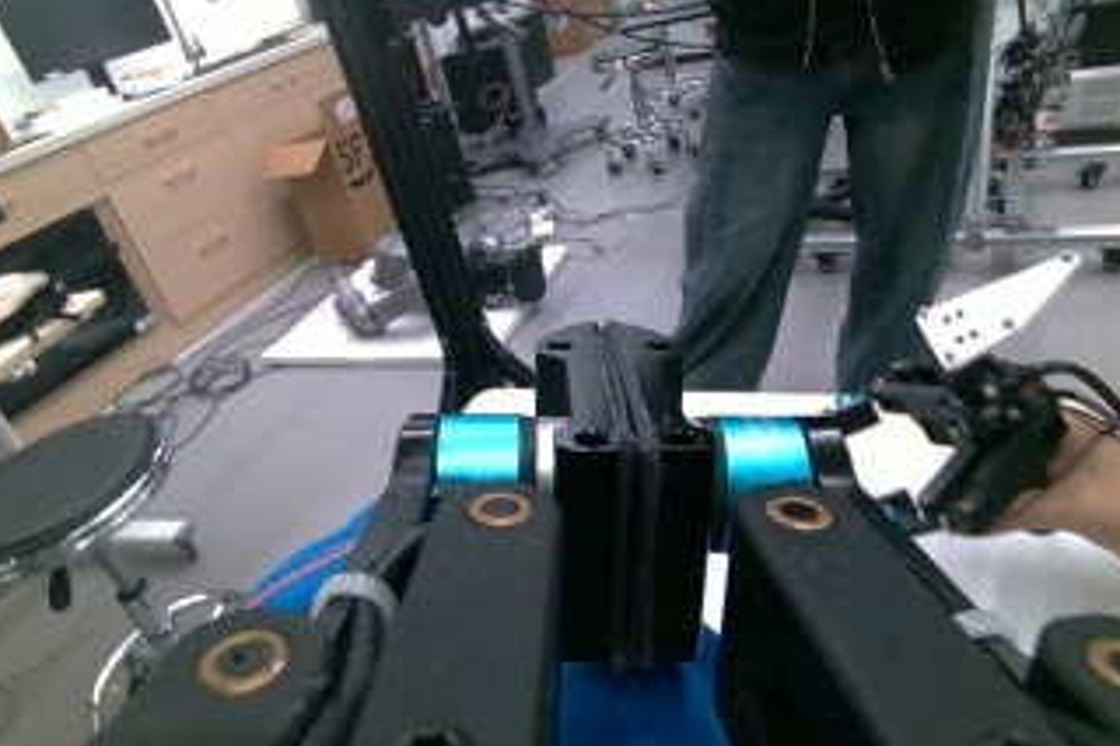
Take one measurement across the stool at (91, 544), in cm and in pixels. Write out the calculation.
Physical size ≈ 36.9 cm
Opposite edges: (1, 462), (174, 620)
Size in the image = sqrt((174 - 1)^2 + (620 - 462)^2) = 234 px
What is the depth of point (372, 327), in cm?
241.2
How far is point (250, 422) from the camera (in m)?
2.23
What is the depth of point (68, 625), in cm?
167.2
